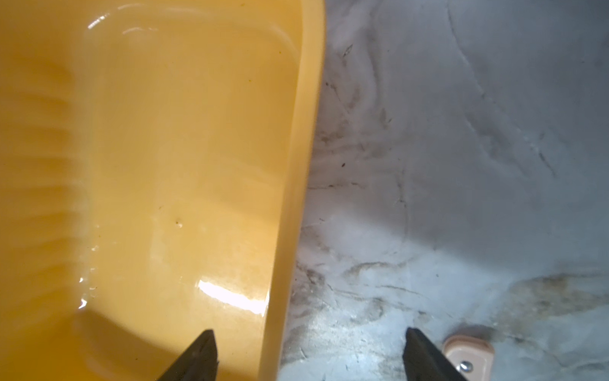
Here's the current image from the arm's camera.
Point x=508, y=207 sits 11.7 centimeters from the camera.
Checking point x=196, y=248 against point x=420, y=221, the farther from the camera turns out to be point x=196, y=248.
The range from the camera to point x=85, y=284 is 17.2 centimeters.
Point x=176, y=126 sits 14.7 centimeters from the camera.
Of point x=143, y=373 and point x=497, y=242, the camera is closer to point x=497, y=242.
The actual distance between point x=176, y=126 and point x=420, y=221 is close to 14.0 centimeters.
